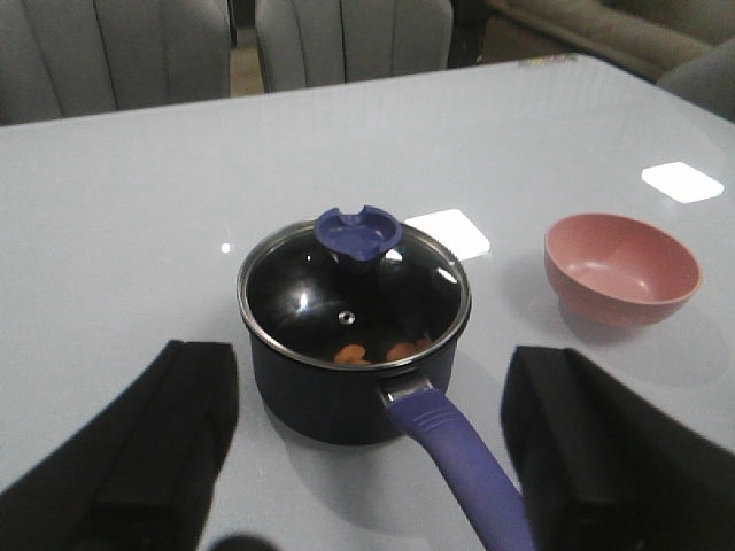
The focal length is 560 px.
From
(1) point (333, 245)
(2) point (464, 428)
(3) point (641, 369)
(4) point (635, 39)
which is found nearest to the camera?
(2) point (464, 428)

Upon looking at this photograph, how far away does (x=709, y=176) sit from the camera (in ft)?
2.481

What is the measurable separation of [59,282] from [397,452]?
35.8 cm

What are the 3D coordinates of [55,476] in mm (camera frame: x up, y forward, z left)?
(-29, 73, 40)

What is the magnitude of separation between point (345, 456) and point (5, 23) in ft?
3.619

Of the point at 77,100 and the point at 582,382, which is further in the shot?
the point at 77,100

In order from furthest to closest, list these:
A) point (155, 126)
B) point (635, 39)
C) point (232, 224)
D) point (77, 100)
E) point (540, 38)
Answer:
point (540, 38) > point (635, 39) > point (77, 100) > point (155, 126) > point (232, 224)

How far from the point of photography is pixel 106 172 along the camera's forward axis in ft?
2.293

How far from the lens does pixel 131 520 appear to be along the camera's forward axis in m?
0.073

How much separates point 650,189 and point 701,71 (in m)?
0.388

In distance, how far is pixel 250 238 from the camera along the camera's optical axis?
0.605 metres

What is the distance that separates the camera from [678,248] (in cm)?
51.5

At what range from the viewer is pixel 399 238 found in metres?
0.379

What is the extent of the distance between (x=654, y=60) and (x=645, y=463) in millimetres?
1601

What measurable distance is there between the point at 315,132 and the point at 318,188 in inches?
6.07

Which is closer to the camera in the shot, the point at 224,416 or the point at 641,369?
the point at 224,416

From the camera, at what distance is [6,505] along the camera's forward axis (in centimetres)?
6.7

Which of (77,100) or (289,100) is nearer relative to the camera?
(289,100)

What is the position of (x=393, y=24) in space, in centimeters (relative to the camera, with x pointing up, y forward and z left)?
(54.9, 137.9, -6.1)

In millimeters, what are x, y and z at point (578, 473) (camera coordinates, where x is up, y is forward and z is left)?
(-31, 78, -29)

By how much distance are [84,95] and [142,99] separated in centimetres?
11.8

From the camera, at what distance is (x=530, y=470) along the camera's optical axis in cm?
9.4

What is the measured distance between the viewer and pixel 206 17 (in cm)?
118.2
